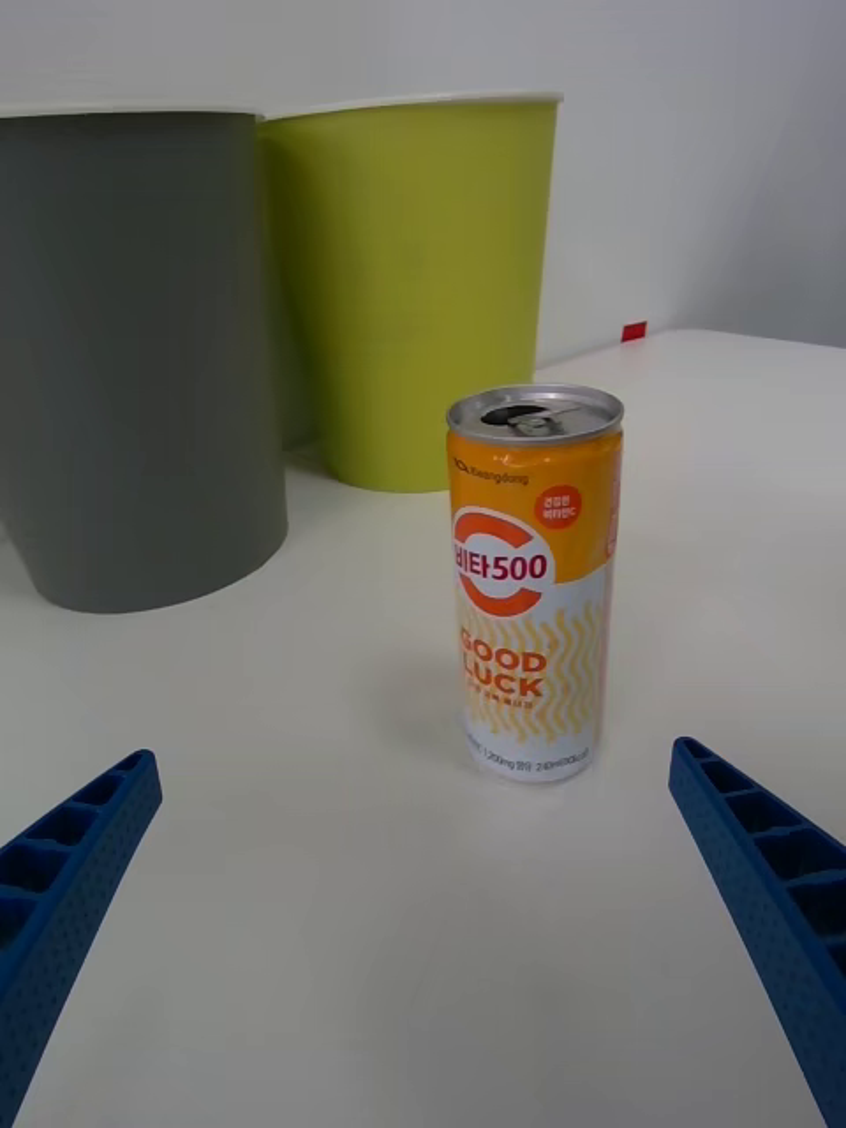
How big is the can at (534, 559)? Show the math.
Physical span: about 13.7 cm
Edge pixels: (534, 386), (534, 781)
Span in the image = 781 - 386 = 395 px
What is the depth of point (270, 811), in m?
0.251
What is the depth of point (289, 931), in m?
0.208
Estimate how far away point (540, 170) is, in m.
0.412
